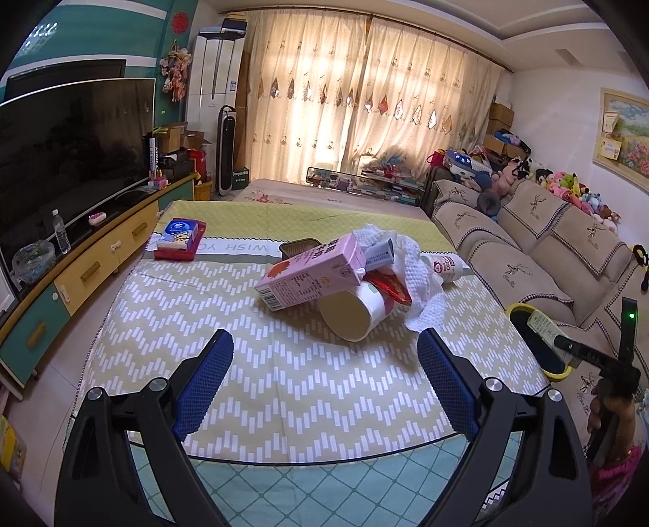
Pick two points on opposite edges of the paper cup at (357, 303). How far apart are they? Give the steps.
Physical size: about 7.1 cm
Endpoints: (330, 329), (375, 286)
Size in pixels = sqrt((375 - 330)^2 + (329 - 286)^2) = 62 px
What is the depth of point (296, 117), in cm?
238.1
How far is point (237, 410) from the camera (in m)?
0.18
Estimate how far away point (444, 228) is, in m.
1.84
